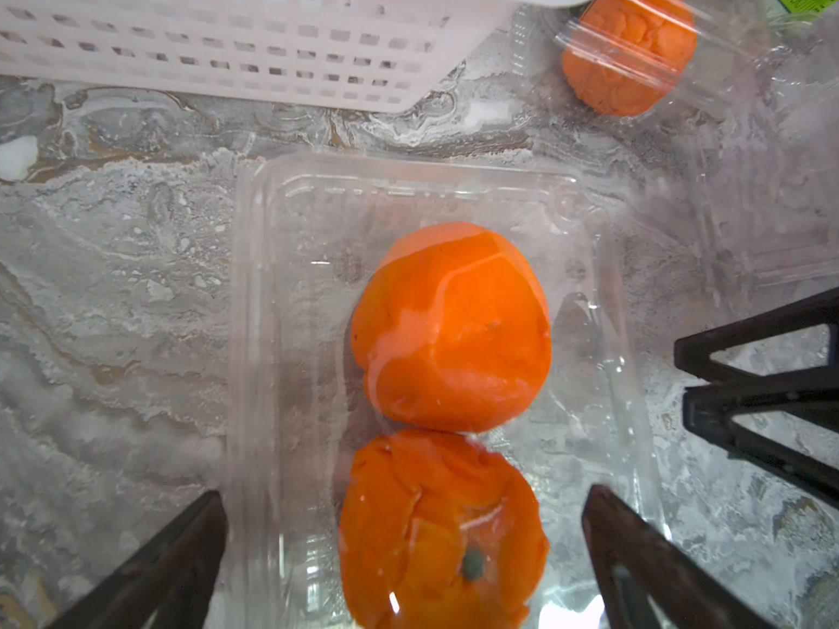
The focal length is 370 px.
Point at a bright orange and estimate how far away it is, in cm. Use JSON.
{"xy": [440, 544], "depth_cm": 10.2}
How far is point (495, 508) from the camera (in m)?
0.110
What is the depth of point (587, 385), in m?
0.200
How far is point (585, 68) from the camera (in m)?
0.212
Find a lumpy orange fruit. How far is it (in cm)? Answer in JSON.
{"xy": [614, 94], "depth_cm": 21.5}
